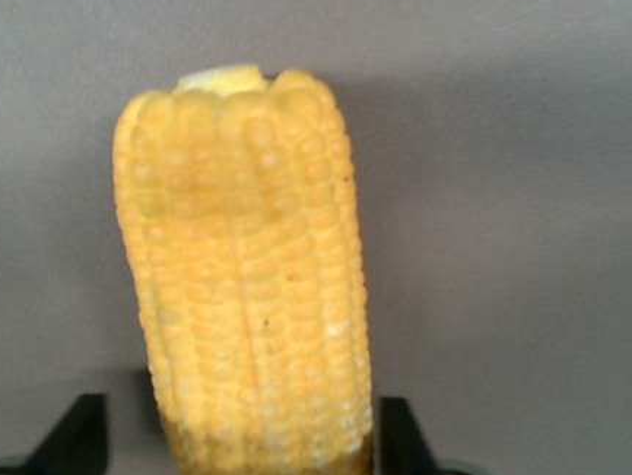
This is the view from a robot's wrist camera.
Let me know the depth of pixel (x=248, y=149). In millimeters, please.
about 99 mm
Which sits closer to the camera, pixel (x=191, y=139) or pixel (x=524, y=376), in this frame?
pixel (x=191, y=139)
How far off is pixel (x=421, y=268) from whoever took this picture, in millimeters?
about 152 mm
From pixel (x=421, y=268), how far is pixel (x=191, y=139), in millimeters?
about 77 mm
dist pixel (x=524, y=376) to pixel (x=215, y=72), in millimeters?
about 118 mm
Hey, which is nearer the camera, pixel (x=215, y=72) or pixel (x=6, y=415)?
pixel (x=215, y=72)
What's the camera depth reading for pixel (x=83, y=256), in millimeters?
about 147 mm
